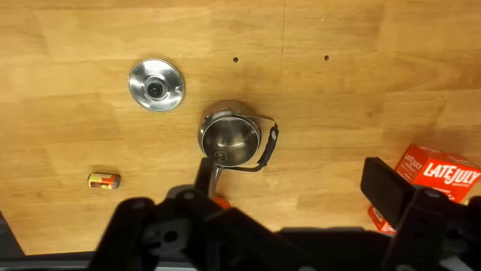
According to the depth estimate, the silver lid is 47 centimetres from the camera.
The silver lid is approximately 9 centimetres in width.
